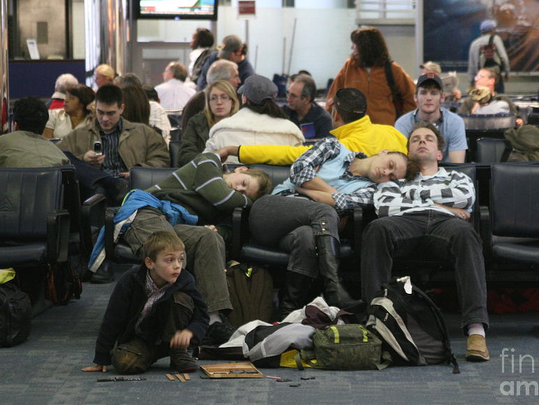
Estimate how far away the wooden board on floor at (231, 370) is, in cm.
769.8
